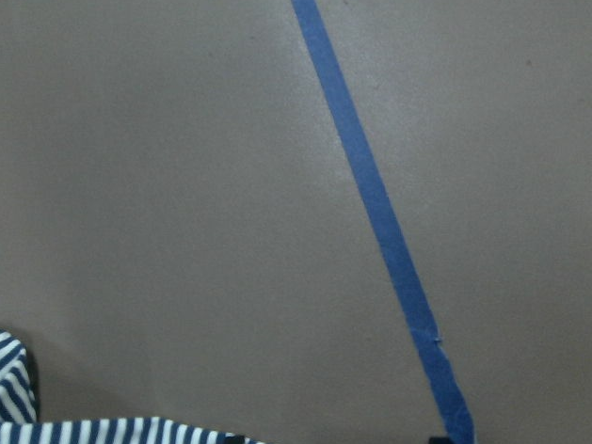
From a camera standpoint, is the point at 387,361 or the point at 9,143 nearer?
the point at 387,361

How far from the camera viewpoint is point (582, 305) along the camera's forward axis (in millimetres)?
158

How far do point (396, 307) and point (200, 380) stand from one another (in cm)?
8.3

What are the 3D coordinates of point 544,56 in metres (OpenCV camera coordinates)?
(0.103, -0.068, 0.178)

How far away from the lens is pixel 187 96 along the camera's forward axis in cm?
20.0

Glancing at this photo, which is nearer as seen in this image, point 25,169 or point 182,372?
point 182,372

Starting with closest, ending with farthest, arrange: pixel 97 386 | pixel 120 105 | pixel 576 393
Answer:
pixel 576 393, pixel 97 386, pixel 120 105

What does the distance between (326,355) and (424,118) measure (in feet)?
0.341

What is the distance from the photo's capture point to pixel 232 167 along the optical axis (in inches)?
7.46

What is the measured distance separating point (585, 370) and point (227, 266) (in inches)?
5.46

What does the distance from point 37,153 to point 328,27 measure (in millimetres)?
148

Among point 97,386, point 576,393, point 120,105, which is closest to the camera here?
point 576,393

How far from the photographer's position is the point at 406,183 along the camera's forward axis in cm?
17.7

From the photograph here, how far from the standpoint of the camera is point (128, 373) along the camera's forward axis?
0.587 feet

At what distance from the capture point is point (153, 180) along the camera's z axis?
19.4 cm

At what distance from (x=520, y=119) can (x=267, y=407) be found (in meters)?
0.152

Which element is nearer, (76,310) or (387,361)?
(387,361)

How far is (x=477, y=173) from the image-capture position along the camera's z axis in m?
0.173

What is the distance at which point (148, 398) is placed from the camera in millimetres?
176

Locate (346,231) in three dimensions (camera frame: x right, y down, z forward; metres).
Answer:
(0.021, 0.004, 0.176)

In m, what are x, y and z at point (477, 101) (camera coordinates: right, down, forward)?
(0.075, -0.050, 0.179)

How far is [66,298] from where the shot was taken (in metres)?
0.189

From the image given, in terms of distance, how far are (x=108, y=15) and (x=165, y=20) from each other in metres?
0.031
